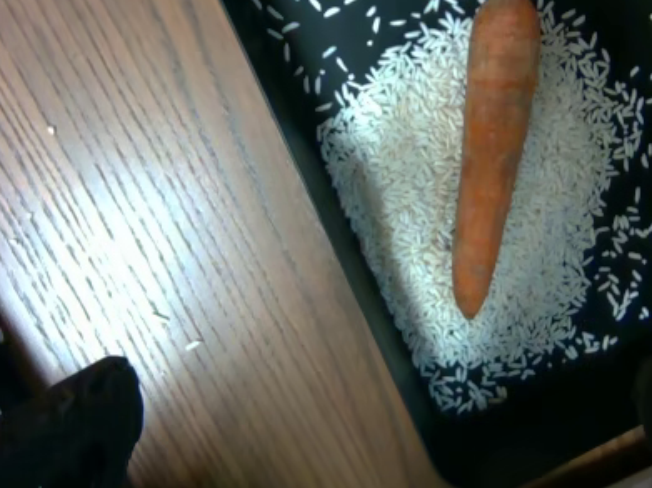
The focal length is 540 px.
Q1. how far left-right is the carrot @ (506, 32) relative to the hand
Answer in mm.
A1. Right 45 millimetres.

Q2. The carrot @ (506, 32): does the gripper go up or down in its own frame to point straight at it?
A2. Up.

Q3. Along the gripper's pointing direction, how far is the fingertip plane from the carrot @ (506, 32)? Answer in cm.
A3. 13.7 centimetres.

